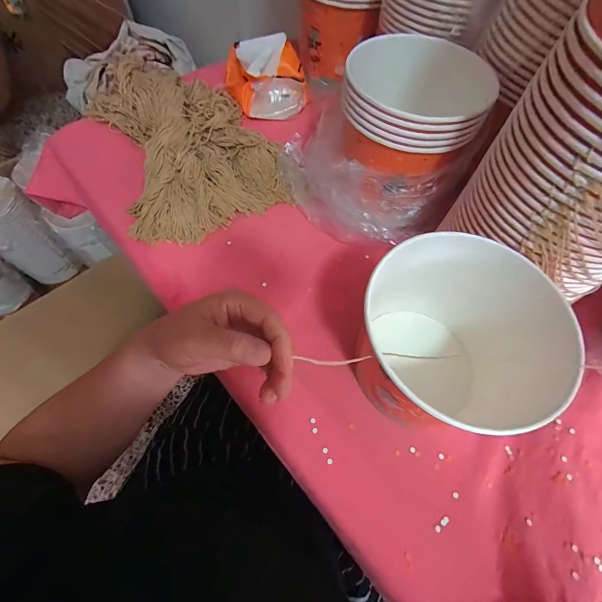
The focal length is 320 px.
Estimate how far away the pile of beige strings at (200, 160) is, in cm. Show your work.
Edge pixels: (127, 55), (199, 242)
Physical size ≈ 30.0 cm
Apparent size = √((199 − 127)² + (242 − 55)²) = 200 px
Distance from the camera = focal length × physical size / apparent size = 320 × 30.0 / 200 = 48.0 cm
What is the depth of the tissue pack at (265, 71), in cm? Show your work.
Edge pixels: (265, 35), (265, 120)
Physical size ≈ 14.2 cm
Apparent size = 120 − 35 = 85 px
Distance from the camera = focal length × physical size / apparent size = 320 × 14.2 / 85 = 53.5 cm
